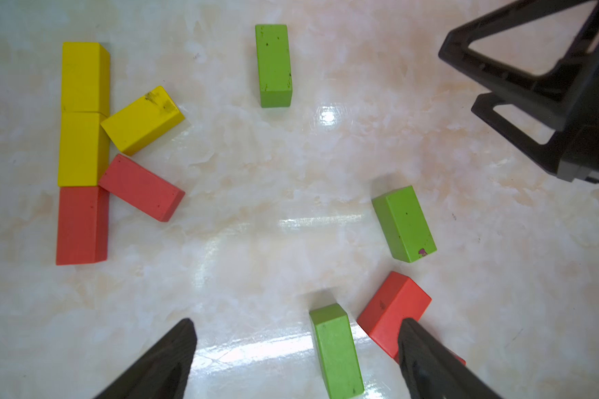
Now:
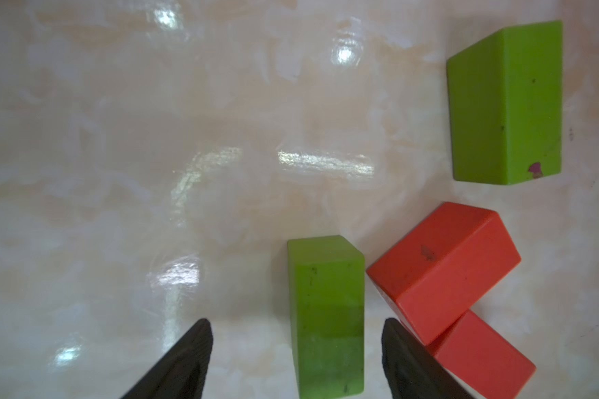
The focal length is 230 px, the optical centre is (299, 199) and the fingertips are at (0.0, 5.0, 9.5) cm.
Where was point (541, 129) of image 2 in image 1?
[418, 233]
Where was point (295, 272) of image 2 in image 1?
[315, 329]
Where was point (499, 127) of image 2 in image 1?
[398, 236]
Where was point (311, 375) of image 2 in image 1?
[334, 385]
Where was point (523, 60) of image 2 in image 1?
[399, 206]
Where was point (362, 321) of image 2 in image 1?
[355, 350]
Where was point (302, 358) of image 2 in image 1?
[327, 376]
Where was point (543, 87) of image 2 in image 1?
[412, 215]
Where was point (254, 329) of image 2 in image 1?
[299, 369]
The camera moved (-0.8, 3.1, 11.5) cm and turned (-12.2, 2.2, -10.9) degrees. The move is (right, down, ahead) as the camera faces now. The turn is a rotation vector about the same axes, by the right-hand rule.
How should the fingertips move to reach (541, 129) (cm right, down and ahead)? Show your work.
Match in image 1: (418, 233)
Lens distortion: small
Without the rotation = (418, 233) rotated by (12.2, -2.2, 10.9) degrees = (401, 204)
Parallax in x = 401 - 541 = -140 px
Pixels from centre = 401 - 299 = 102 px
Depth = (focal length · move right - pixels from centre · move ahead) / parallax = (230 · (-0.8) - 102 · 11.5) / (-140) = (-184 - 1173) / (-140) = -1357 / (-140) = 9.7 cm
Right of the camera ≈ 10.3 cm
Down from the camera ≈ -2.7 cm
Offset = (right, down, depth) - fingertips = (10.3, -2.7, 9.7) - (0.0, 5.0, 9.5) = (10.3, -7.7, 0.2) cm
Between the fingers? no
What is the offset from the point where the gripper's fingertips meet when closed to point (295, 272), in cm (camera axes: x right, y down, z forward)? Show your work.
Match in image 1: (315, 329)
Lens distortion: small
Without the rotation = (315, 329) rotated by (12.2, -2.2, 10.9) degrees = (287, 271)
Parallax in x = 287 - 295 = -8 px, too small to triangulate
Estimated depth ≈ 8.7 cm
Right of the camera ≈ -0.1 cm
Down from the camera ≈ 2.6 cm
Offset = (right, down, depth) - fingertips = (-0.1, 2.6, 8.7) - (0.0, 5.0, 9.5) = (-0.1, -2.4, -0.8) cm
Between the fingers? no
